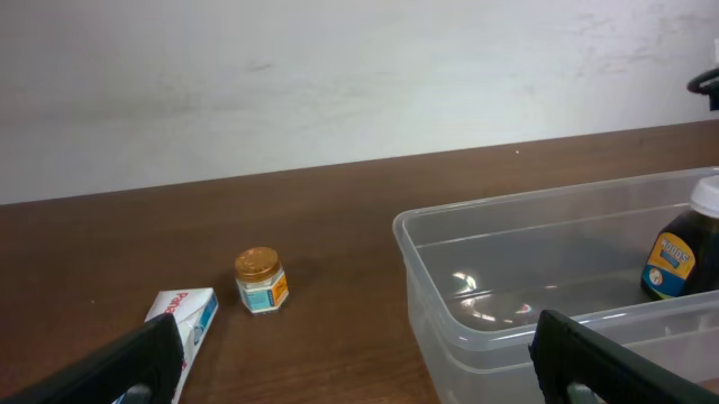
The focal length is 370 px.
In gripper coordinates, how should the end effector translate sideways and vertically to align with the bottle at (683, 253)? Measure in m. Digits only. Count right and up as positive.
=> [0.255, -0.089]
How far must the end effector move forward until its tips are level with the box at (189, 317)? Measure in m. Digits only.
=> 0.148
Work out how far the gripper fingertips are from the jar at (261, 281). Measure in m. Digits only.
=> 0.242
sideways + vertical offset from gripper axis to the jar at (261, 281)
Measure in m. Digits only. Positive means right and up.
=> [-0.087, -0.129]
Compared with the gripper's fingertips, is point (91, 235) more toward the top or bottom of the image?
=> top
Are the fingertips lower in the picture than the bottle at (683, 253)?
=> yes
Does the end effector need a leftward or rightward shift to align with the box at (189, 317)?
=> left
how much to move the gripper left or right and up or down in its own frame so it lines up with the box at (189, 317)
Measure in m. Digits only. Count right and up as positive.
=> [-0.136, -0.136]
